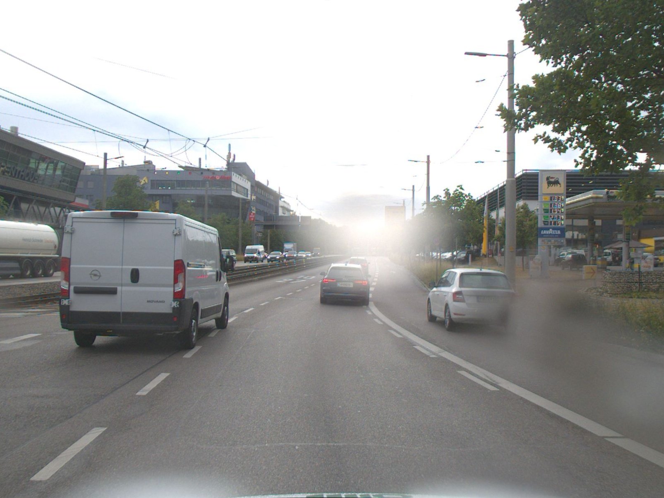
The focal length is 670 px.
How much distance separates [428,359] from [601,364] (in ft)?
9.99

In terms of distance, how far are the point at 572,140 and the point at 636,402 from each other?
26.9 feet

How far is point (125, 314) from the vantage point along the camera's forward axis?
1015cm

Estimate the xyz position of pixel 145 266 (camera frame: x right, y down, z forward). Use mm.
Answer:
(-2846, 257, 10157)

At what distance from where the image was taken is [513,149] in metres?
30.5

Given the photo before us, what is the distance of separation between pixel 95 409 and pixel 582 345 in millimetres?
11025

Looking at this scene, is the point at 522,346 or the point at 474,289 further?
the point at 474,289

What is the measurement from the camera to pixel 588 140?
1452 centimetres

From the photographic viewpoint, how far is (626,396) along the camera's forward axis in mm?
8348

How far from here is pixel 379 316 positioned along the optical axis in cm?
2086

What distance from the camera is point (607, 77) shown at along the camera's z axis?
12.2 m

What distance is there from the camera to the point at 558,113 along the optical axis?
13130 millimetres

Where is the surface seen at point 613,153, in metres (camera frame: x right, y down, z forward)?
(6.07, -1.96, 14.53)

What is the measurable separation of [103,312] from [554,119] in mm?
9000

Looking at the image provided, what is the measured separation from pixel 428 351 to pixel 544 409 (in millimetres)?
5133

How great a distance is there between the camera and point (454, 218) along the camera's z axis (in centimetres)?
4312

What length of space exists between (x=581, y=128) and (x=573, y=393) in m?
8.38

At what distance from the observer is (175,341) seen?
34.7ft

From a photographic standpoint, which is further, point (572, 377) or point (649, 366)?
point (649, 366)

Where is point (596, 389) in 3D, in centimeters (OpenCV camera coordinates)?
(345, 175, 880)

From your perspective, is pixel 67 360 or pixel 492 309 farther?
pixel 492 309

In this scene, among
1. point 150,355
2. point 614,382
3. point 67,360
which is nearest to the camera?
point 614,382

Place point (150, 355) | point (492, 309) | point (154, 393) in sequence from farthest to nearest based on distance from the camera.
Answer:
point (492, 309)
point (150, 355)
point (154, 393)
